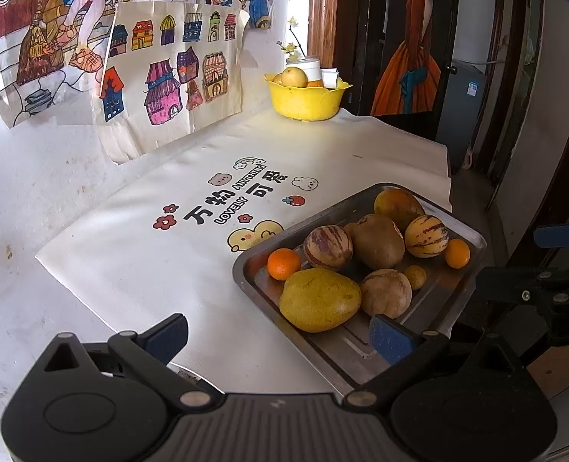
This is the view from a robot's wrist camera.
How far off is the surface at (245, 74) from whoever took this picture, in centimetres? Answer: It's about 60.5 cm away.
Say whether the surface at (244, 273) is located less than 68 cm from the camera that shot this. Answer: Yep.
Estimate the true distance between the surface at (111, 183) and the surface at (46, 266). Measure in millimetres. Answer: Looks like 175 mm.
